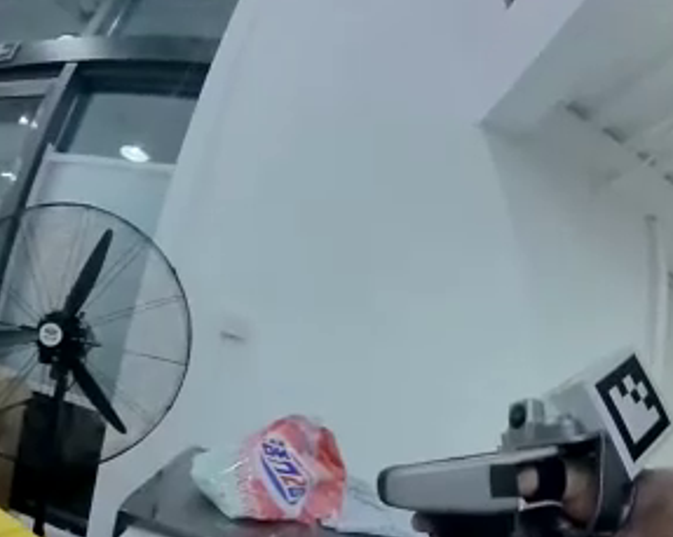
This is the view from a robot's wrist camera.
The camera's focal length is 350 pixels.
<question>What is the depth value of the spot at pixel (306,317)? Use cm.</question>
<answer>125.0 cm</answer>
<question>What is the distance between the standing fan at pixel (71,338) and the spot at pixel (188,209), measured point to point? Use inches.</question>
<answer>25.8 in</answer>
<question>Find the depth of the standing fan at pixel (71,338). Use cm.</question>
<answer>79.2 cm</answer>
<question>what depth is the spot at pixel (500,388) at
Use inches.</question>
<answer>52.5 in</answer>
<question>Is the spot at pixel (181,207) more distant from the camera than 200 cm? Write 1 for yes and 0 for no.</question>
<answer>0</answer>
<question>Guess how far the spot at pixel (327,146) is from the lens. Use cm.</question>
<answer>146.1 cm</answer>
